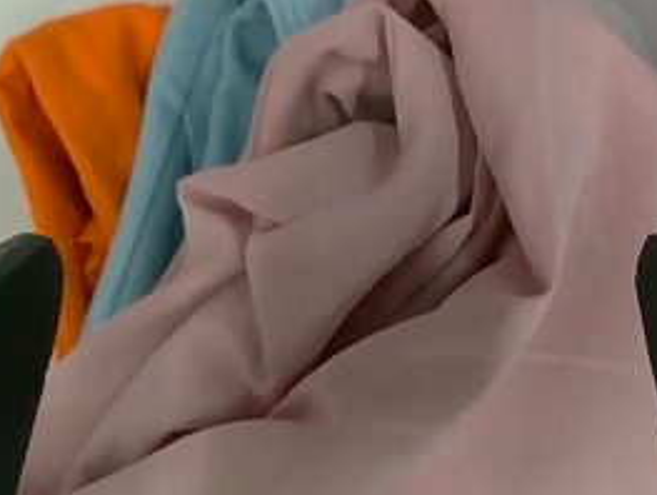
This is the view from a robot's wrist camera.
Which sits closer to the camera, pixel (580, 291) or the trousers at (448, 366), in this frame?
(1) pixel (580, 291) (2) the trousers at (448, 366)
(2) the trousers at (448, 366)
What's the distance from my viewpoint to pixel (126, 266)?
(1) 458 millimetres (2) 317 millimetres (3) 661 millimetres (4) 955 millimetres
(2) 317 millimetres
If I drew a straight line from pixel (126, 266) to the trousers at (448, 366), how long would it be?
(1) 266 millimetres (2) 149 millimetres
(2) 149 millimetres
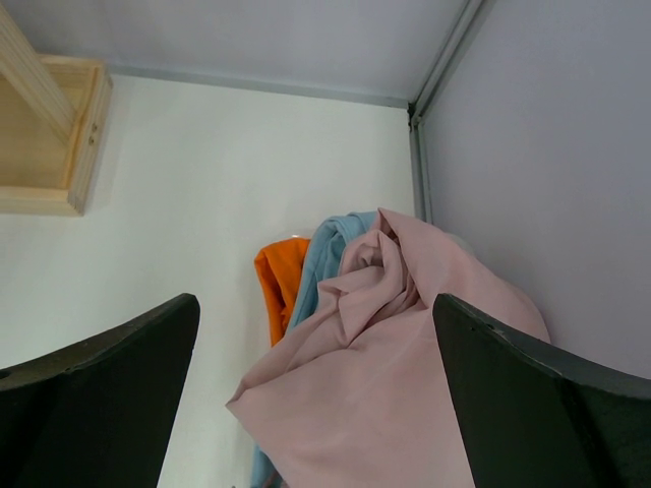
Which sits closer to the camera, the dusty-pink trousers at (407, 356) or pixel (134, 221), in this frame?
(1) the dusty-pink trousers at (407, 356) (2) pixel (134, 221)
(1) the dusty-pink trousers at (407, 356)
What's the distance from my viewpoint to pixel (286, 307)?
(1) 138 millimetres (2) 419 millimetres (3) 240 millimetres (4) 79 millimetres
(2) 419 millimetres
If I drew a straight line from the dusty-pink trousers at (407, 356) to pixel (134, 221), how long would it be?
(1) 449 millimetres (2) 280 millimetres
(1) 449 millimetres
